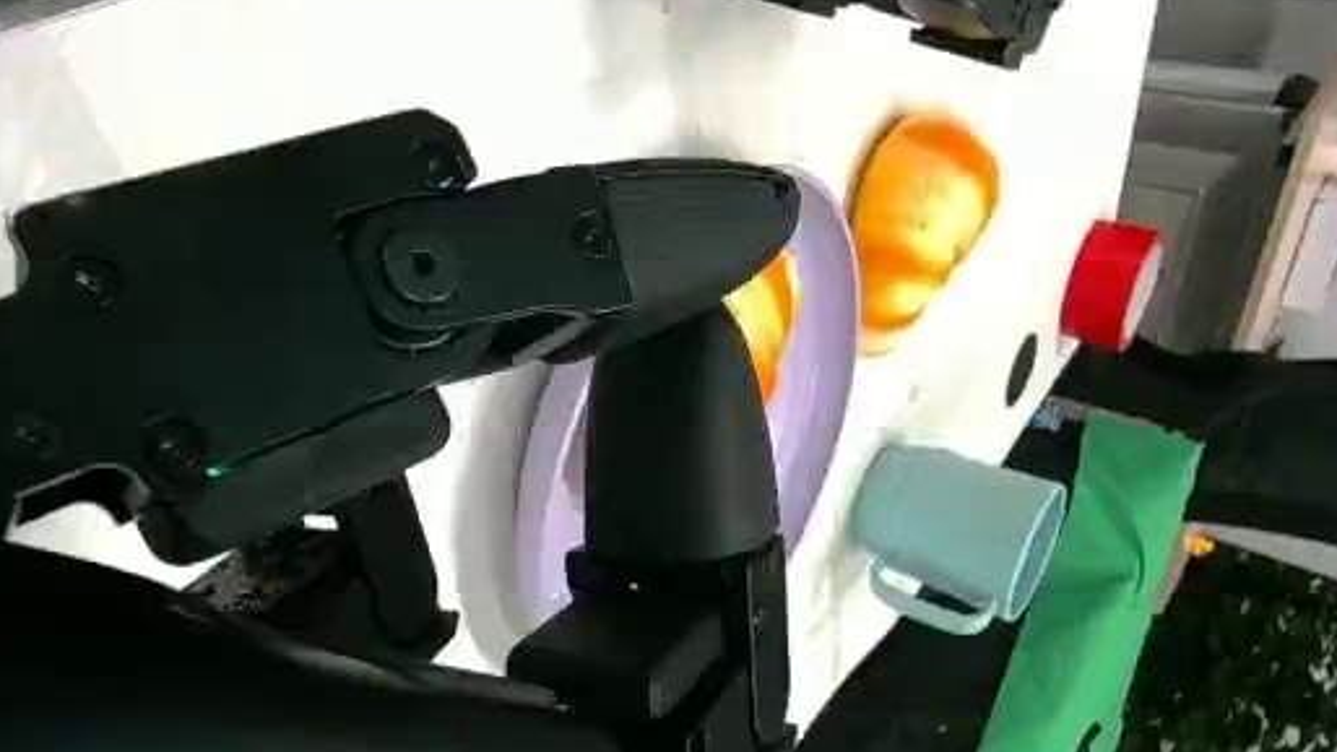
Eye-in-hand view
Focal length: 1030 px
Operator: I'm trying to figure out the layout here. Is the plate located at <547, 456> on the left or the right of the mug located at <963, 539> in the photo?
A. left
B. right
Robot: A
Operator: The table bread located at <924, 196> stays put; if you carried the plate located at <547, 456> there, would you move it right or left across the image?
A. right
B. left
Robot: A
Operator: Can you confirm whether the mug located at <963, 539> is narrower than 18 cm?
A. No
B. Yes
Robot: B
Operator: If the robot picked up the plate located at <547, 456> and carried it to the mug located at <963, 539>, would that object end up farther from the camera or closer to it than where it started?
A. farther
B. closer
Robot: A
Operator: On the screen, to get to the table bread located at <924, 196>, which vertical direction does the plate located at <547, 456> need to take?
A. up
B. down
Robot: A
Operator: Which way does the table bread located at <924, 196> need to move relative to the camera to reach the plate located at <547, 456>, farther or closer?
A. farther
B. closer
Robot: B
